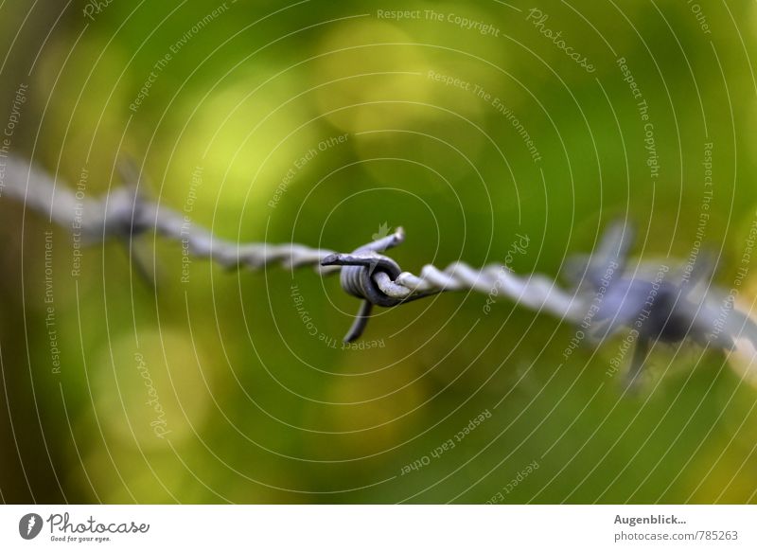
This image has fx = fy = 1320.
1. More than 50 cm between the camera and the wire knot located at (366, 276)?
No
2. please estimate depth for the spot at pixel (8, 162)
50.6 cm
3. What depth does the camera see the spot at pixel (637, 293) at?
36.1 cm
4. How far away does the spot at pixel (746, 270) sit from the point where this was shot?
49.3 cm
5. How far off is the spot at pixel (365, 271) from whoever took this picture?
35.3 cm
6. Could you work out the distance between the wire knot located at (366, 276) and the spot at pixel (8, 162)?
21.1 cm
